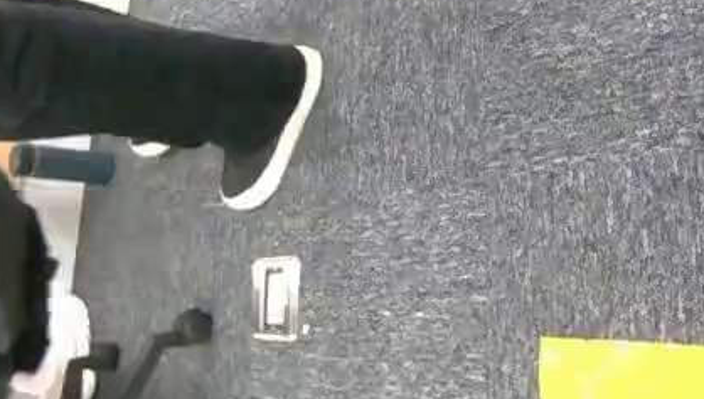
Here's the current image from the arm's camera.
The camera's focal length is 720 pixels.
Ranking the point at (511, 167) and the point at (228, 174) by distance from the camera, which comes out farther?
point at (228, 174)
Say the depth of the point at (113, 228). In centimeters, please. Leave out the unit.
143.1
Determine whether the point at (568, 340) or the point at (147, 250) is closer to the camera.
point at (568, 340)
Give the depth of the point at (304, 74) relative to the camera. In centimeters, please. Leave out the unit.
96.7
